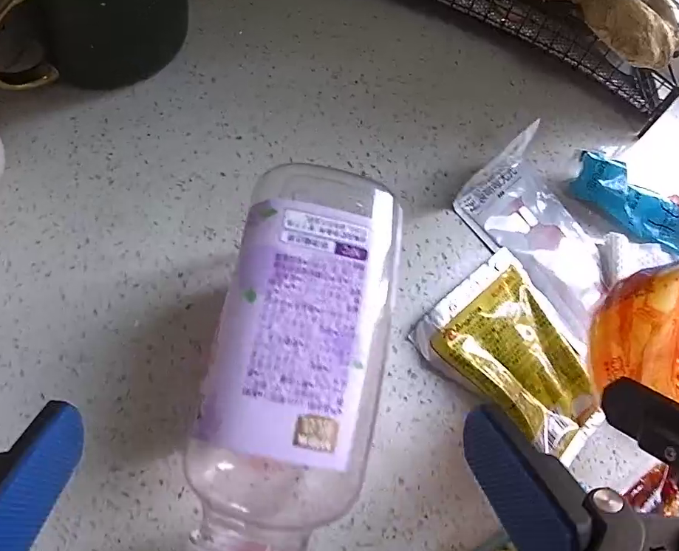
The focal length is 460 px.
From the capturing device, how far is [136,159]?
7.47 inches

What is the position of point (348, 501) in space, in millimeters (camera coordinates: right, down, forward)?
(4, 60, 109)

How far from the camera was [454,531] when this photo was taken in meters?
0.159

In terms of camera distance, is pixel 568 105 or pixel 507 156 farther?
pixel 568 105

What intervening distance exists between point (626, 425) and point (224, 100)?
228mm

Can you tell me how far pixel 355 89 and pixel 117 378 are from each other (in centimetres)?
18.6

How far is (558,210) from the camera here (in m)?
0.226

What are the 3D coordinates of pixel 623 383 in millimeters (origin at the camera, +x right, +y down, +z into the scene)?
(103, 38, 134)

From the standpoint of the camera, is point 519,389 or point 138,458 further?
point 519,389

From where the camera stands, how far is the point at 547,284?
207 mm

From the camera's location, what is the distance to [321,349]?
0.363ft

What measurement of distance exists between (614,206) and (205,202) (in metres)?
0.220

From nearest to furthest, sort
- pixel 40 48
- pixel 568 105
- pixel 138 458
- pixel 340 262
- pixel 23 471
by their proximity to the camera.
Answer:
pixel 23 471 < pixel 340 262 < pixel 138 458 < pixel 40 48 < pixel 568 105

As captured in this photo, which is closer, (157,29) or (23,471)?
(23,471)

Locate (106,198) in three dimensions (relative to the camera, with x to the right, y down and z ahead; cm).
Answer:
(-10.3, -3.5, 18.0)

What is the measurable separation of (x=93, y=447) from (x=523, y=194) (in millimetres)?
235

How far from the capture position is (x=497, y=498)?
0.093 metres

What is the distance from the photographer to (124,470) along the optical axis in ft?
0.469

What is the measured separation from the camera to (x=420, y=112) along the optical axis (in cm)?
23.3

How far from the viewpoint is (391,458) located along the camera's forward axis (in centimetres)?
16.6

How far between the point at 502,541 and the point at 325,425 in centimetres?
12.3

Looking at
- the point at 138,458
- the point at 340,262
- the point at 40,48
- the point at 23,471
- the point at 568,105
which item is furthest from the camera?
the point at 568,105
